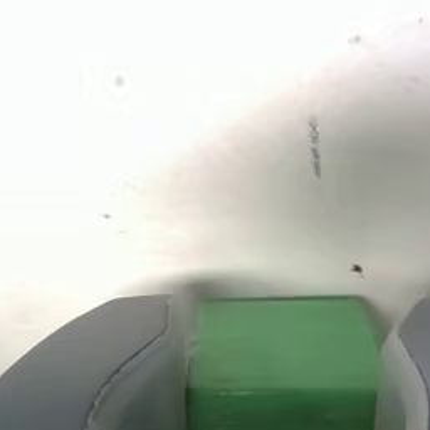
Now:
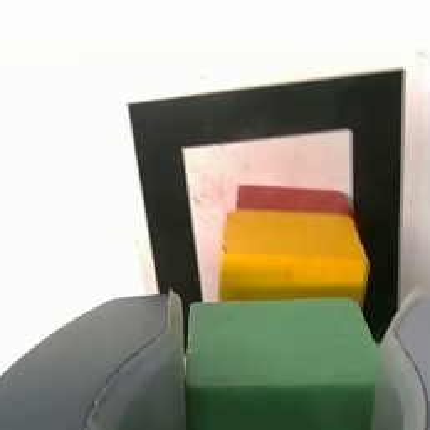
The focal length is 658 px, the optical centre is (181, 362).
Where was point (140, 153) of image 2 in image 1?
out of view
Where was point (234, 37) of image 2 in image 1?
out of view
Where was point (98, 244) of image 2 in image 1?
out of view
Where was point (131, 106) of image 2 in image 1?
out of view
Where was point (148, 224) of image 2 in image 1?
out of view
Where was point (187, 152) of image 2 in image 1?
out of view
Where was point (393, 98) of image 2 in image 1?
out of view
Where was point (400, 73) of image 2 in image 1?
out of view
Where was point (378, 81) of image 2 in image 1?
out of view
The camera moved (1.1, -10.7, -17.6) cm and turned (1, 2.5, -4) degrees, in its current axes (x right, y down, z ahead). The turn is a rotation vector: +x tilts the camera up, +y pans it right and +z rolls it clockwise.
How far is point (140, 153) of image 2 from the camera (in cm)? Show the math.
Same point in image 1: out of view, so can't triangulate
Depth ≈ 24.7 cm
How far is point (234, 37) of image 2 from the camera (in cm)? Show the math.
Same point in image 1: out of view, so can't triangulate
Depth ≈ 22.4 cm
